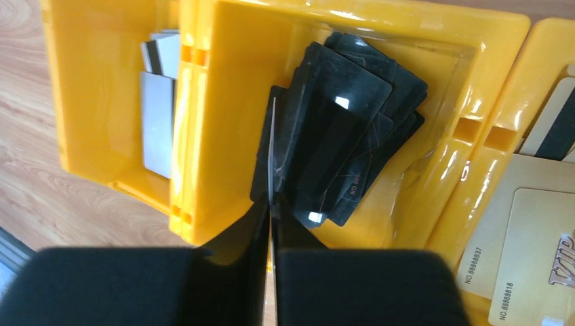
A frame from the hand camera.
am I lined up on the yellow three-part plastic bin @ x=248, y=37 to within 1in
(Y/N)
N

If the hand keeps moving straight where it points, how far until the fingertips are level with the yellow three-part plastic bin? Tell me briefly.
Still 2.4in.

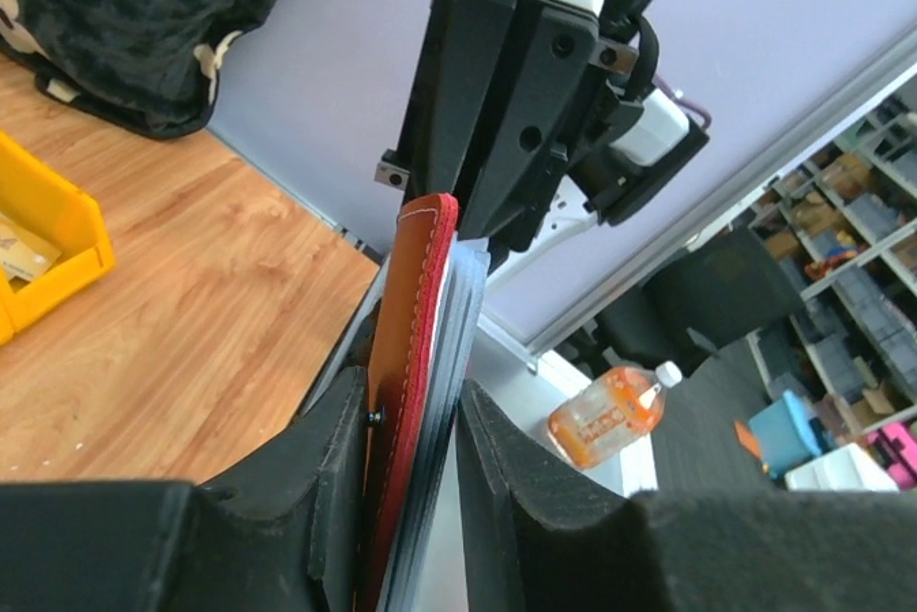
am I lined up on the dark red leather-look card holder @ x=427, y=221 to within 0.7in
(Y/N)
N

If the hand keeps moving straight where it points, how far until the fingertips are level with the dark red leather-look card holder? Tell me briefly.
Still 0.5in.

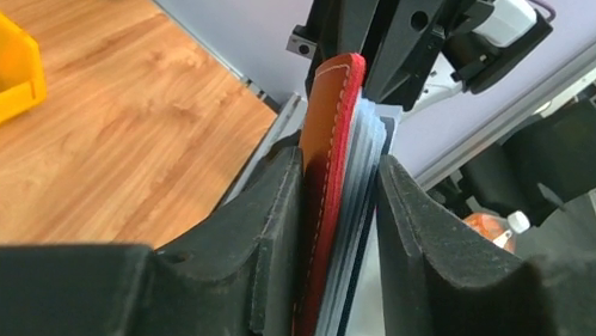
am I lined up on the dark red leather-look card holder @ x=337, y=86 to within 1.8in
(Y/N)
Y

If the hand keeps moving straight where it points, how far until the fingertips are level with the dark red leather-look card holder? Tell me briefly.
Still 0.3in.

